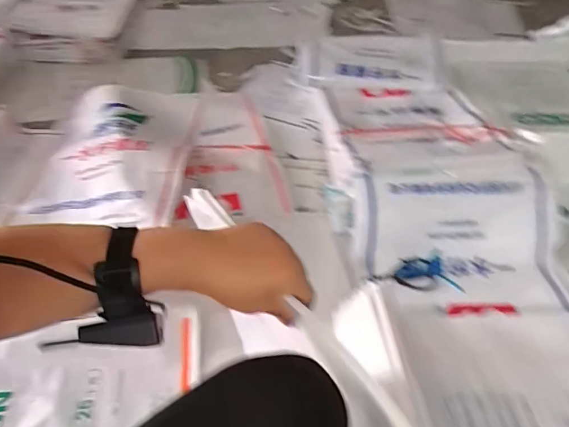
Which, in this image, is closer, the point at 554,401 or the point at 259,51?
the point at 554,401

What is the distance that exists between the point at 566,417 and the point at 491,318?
0.227 metres

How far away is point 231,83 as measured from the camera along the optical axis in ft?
6.640

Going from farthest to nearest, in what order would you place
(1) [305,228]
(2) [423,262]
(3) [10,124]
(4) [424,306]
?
1. (3) [10,124]
2. (1) [305,228]
3. (2) [423,262]
4. (4) [424,306]

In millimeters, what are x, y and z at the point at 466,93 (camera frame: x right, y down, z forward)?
(685, -454, 1662)

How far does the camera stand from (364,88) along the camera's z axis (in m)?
1.582

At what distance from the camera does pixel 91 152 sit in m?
1.312

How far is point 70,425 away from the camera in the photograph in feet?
2.735

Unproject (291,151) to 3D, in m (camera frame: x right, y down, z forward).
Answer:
(0.025, -0.238, 1.667)

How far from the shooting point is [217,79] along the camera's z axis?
2012 millimetres

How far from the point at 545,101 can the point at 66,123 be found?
188.6 cm

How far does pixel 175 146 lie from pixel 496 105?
1.261m

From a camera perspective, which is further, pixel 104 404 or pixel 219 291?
pixel 104 404

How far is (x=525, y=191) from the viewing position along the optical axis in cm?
115.8

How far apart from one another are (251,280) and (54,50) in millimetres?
2103

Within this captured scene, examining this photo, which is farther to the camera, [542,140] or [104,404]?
[542,140]

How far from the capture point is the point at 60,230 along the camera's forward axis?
39.7cm

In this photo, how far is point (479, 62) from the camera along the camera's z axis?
177.2cm

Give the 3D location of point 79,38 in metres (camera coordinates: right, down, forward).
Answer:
(-0.971, -0.828, 2.022)

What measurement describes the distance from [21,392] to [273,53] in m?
1.776

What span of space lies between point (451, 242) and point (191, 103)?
40.01 inches

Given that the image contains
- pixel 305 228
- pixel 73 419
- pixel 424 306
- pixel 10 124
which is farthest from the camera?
pixel 10 124

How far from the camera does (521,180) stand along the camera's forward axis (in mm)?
1164
